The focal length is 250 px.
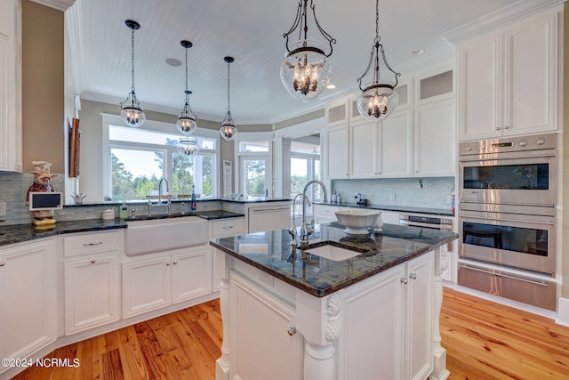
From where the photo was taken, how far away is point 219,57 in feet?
11.4

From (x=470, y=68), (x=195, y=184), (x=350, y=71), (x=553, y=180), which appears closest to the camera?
(x=553, y=180)

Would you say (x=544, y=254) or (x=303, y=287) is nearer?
(x=303, y=287)

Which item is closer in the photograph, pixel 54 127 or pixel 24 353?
pixel 24 353

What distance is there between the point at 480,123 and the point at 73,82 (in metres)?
5.39

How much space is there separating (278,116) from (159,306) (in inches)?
199

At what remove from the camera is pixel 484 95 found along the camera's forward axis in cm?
274

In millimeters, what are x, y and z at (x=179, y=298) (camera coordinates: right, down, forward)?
(-1105, 1138, 2633)

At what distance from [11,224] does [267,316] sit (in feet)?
8.09

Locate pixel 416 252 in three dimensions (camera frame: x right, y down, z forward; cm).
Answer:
(73, 34, 139)

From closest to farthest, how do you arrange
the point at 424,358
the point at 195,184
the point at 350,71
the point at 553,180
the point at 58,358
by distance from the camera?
the point at 424,358 → the point at 58,358 → the point at 553,180 → the point at 350,71 → the point at 195,184

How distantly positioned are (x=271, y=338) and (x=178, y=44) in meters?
3.44

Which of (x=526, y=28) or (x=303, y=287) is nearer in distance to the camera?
(x=303, y=287)

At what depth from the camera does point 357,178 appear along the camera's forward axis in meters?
4.31

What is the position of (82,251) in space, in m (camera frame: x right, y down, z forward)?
(-1.71, 0.52, 2.13)

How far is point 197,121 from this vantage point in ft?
20.4

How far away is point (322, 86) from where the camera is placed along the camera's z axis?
5.53 ft

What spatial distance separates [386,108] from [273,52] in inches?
77.5

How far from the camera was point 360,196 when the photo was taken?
4.67 m

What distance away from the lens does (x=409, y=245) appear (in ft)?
4.97

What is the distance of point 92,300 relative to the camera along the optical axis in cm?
218

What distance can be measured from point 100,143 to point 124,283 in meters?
3.84

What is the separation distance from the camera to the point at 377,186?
4.45 meters
